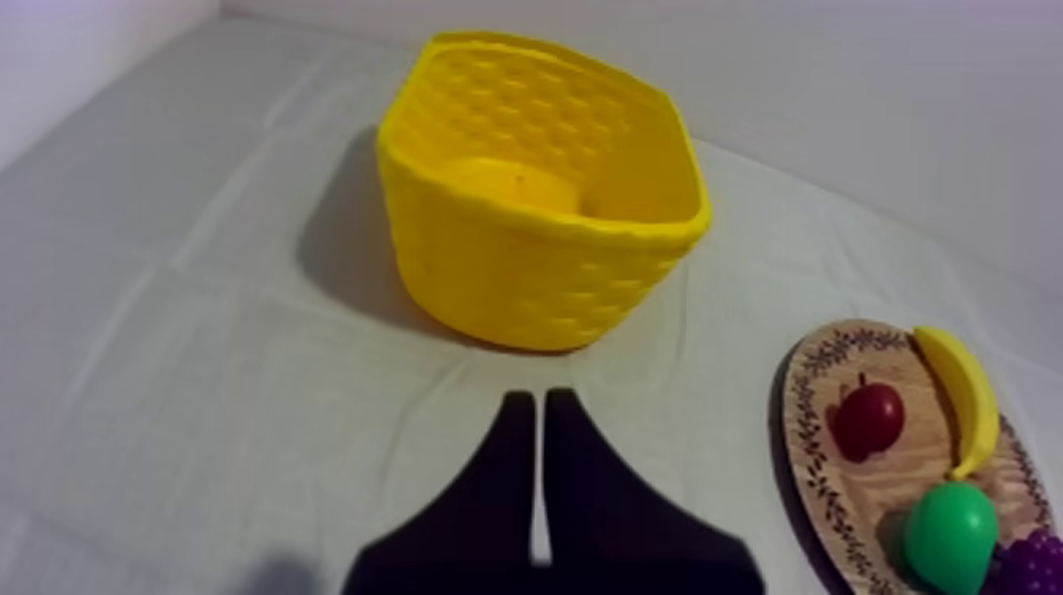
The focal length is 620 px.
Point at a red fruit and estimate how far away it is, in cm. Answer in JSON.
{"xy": [869, 420], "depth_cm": 37.1}
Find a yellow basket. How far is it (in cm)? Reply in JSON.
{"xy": [529, 184], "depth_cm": 51.4}
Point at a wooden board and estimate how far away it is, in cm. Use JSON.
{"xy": [858, 494], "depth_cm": 36.5}
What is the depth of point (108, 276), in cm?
33.1
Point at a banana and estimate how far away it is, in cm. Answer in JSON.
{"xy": [954, 364], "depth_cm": 46.0}
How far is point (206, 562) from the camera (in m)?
0.233
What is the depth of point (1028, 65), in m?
0.569
